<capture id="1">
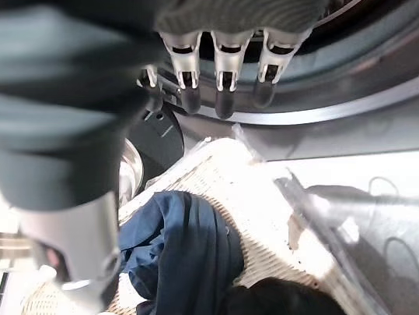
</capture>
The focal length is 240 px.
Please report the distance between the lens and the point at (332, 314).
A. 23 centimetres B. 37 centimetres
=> A
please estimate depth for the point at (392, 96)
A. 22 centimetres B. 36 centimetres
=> B
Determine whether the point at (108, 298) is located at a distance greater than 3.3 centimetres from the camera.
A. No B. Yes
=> B
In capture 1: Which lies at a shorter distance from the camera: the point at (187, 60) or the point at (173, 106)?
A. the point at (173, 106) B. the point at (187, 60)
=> B
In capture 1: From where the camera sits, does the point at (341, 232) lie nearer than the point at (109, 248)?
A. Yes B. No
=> B
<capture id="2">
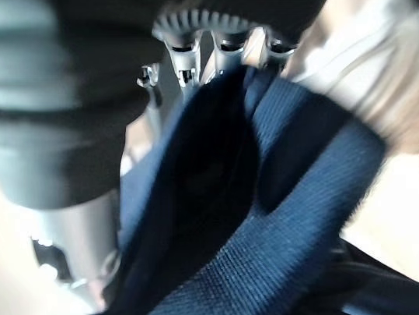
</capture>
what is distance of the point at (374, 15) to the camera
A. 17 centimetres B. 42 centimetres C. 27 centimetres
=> C
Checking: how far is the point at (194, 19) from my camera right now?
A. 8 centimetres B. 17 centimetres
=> A
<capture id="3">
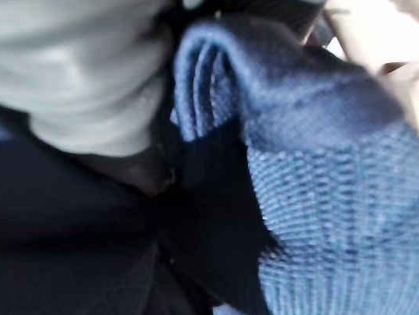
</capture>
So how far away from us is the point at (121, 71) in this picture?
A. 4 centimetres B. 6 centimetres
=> B
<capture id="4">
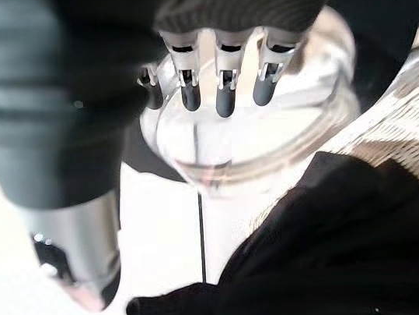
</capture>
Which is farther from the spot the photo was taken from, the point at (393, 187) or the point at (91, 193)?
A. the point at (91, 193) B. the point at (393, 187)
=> B
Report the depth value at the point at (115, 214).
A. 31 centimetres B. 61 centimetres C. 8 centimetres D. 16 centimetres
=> C
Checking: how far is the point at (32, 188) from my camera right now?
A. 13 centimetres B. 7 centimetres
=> B
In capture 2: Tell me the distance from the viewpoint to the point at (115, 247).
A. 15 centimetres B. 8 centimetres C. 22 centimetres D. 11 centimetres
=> B
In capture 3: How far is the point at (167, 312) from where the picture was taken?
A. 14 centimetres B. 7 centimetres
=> B
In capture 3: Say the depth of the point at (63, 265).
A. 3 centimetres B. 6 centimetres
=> B
